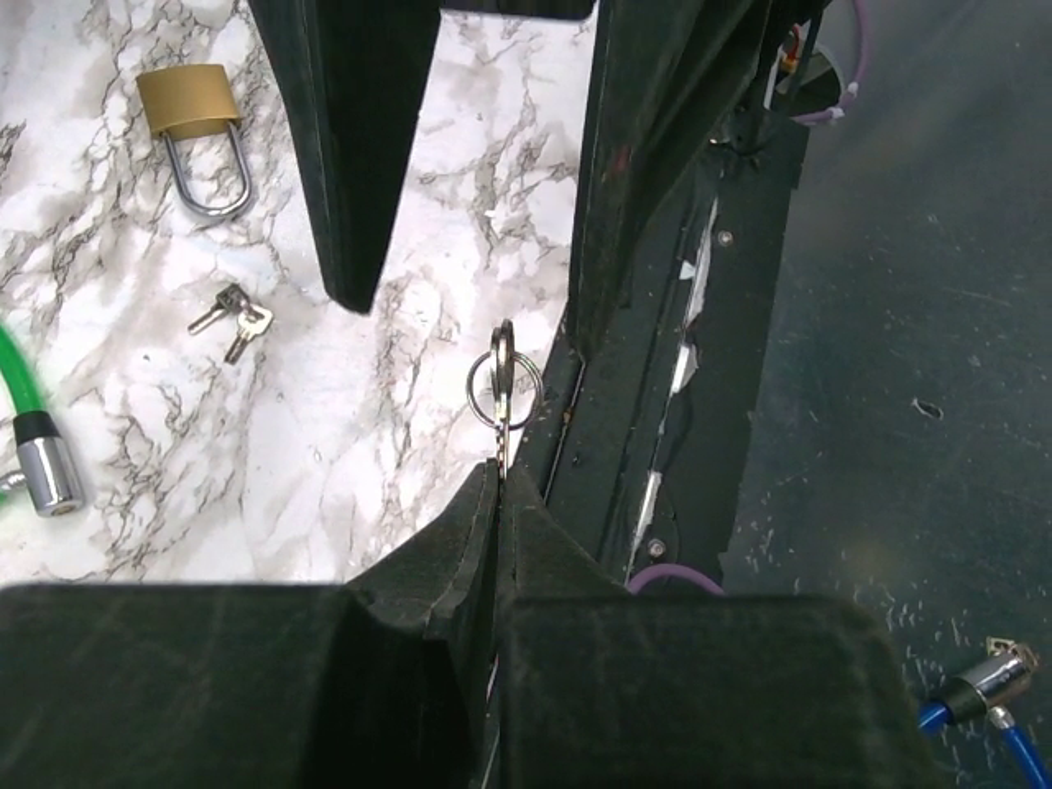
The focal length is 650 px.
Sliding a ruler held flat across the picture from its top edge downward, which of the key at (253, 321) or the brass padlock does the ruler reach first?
the brass padlock
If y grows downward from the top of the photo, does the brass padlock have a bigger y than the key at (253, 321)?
no
